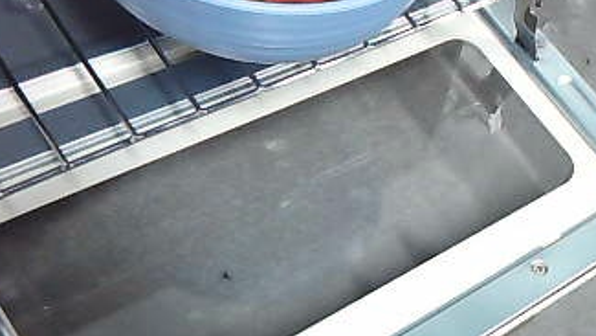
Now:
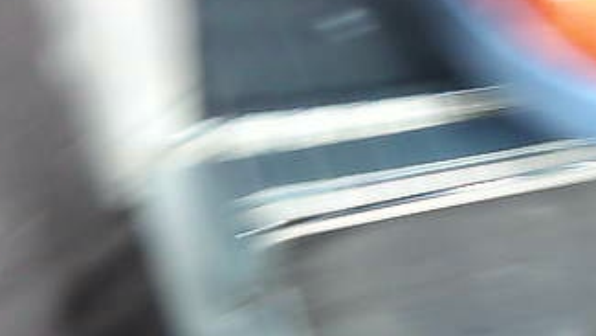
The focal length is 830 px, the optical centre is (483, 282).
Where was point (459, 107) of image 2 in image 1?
[126, 58]
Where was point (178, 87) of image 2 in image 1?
out of view
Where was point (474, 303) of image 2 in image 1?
[209, 249]
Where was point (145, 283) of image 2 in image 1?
out of view
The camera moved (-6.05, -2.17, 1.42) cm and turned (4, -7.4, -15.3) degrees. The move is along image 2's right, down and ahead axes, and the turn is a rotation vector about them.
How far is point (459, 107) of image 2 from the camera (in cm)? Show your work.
Same point in image 1: (126, 58)
Lens distortion: small
With the camera's turn undone = (126, 58) rotated by (-4, 7.4, 15.3) degrees = (310, 59)
Disparity in x = 310 − 459 = -149 px
Pixels from centre = 310 − 483 = -173 px
Depth = (focal length × move right − pixels from centre × move ahead) / disparity = (830 × (-6.05) − (-173) × 1.42) / (-149) = (-5021.5 − (-245.66)) / (-149) = -4775.84 / (-149) = 32.1 cm
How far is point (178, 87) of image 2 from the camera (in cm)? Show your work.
Same point in image 1: out of view, so can't triangulate
Depth by eye ≈ 25.3 cm
